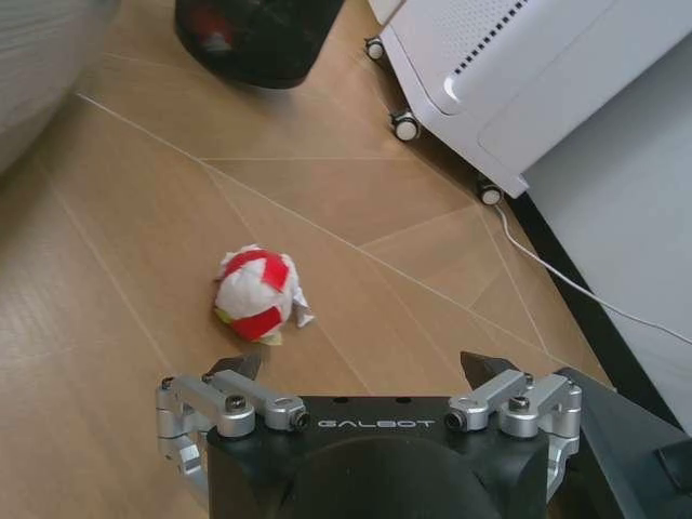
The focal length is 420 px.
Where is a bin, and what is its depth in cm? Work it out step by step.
Location: (261, 37)
Endpoints: (182, 44), (322, 44)
Size in the image = 322 - 182 = 140 px
True size ≈ 17.8 cm
Distance = focal length * true size / size in the image = 420 * 17.8 / 140 = 53.4 cm
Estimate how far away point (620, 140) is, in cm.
100.8
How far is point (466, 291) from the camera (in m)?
0.63
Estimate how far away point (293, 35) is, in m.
0.52
